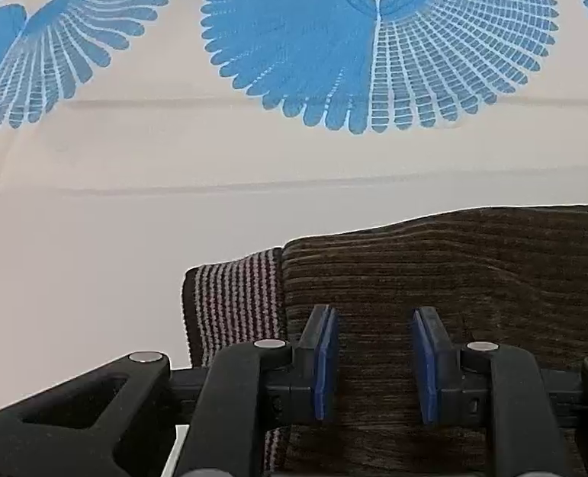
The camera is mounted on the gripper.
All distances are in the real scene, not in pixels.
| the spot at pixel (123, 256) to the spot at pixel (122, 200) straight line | 3.8 centimetres |
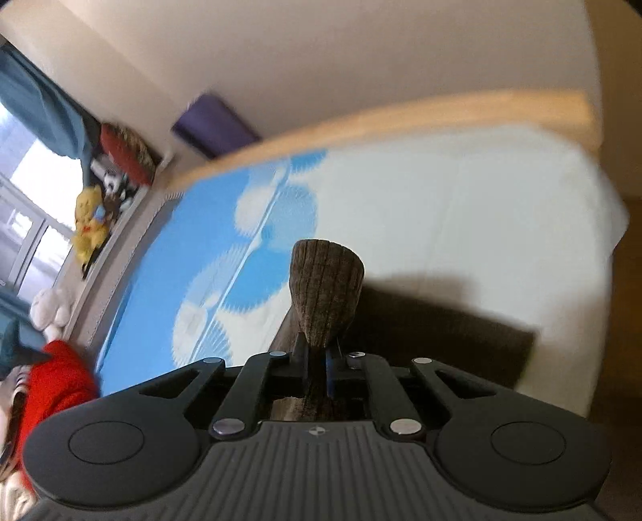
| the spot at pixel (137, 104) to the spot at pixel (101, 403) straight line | 151.5 centimetres |
